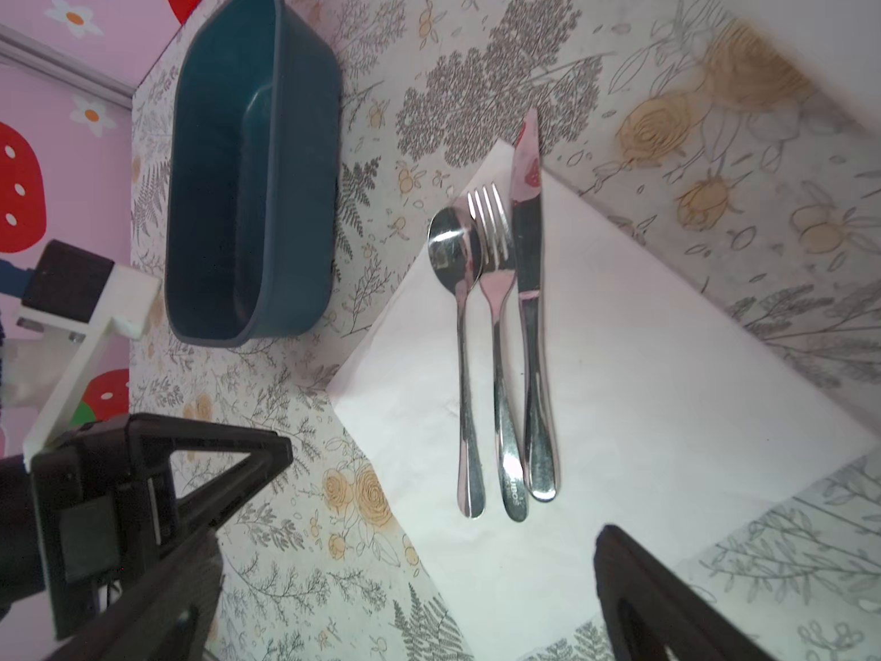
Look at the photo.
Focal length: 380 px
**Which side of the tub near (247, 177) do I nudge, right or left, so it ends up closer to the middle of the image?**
Left.

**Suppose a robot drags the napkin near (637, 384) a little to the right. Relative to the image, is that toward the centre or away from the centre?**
Away from the centre.

